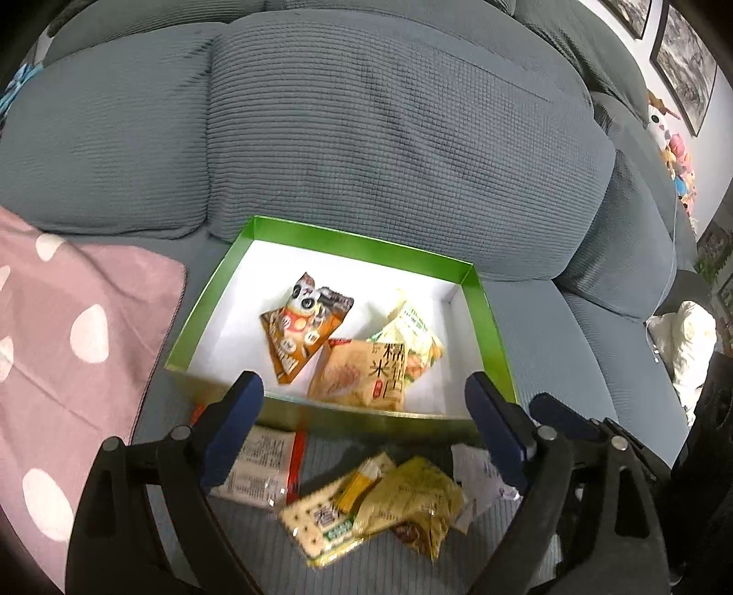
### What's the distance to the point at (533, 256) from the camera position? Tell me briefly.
418 millimetres.

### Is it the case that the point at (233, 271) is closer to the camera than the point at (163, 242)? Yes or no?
yes

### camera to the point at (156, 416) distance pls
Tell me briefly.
It's about 179 millimetres away.

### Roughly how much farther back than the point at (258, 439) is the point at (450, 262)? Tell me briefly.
The gap is 135 millimetres.

